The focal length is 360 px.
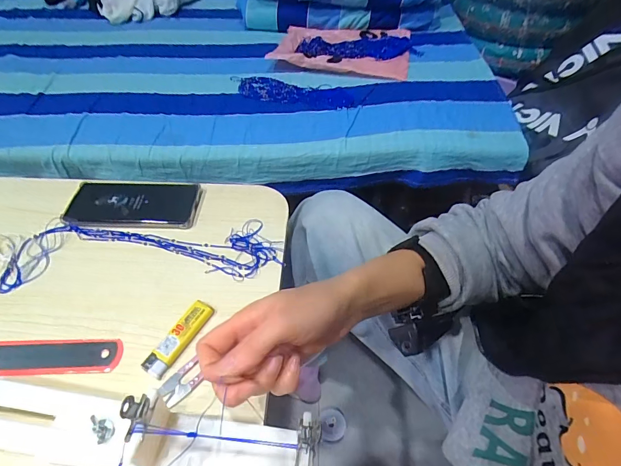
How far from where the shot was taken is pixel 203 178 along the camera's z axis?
2.162 feet

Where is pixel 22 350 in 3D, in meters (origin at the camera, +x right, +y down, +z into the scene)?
(-0.282, 0.115, 0.340)

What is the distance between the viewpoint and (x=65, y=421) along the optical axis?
27.5cm

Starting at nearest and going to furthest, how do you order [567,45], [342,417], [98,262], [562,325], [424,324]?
[562,325], [424,324], [98,262], [342,417], [567,45]

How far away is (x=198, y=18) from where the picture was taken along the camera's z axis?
984 mm

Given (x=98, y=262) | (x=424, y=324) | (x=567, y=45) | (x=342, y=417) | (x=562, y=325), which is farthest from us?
(x=567, y=45)

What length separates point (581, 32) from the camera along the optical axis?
0.843 m

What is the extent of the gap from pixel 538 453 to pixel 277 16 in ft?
3.108

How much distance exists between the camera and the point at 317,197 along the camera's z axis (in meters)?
0.524

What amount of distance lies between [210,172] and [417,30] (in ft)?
2.079

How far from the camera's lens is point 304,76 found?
76.3cm

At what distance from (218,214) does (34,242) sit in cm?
22.3

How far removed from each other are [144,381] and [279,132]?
1.494ft

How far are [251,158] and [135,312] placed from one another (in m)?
0.343

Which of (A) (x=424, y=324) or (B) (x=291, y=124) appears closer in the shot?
(A) (x=424, y=324)

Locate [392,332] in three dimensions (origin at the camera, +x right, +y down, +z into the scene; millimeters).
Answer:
(80, 98, 357)

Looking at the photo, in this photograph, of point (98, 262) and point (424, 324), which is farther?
point (98, 262)

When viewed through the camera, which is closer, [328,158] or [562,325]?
[562,325]

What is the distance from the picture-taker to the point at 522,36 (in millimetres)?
944

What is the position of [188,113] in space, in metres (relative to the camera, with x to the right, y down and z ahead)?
(-0.230, -0.223, 0.676)

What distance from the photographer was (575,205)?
286 millimetres

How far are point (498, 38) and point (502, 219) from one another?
0.845 metres

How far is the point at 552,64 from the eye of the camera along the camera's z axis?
87.2cm
